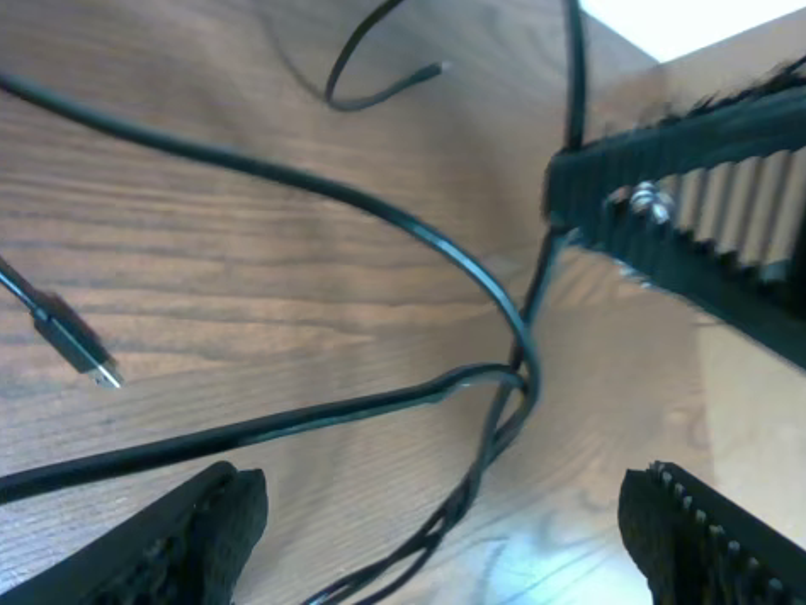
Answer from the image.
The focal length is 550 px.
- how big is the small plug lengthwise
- 0.048 m
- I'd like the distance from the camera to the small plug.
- 0.235 m
